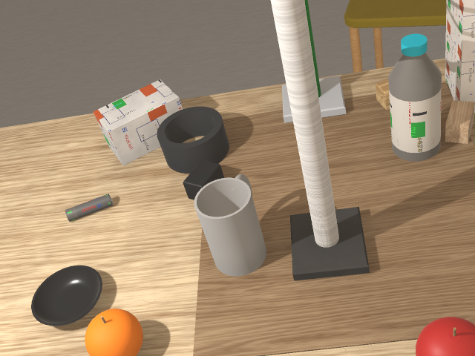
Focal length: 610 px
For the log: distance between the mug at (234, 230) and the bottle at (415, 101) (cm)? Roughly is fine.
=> 28cm
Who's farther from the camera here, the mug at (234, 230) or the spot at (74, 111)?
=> the spot at (74, 111)
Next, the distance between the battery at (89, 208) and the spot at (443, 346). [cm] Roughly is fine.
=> 52cm
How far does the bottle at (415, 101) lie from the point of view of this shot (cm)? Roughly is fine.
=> 74cm
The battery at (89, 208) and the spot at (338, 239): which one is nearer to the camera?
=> the spot at (338, 239)
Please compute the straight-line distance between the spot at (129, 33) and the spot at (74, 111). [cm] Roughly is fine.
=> 63cm
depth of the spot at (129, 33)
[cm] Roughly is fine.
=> 300cm
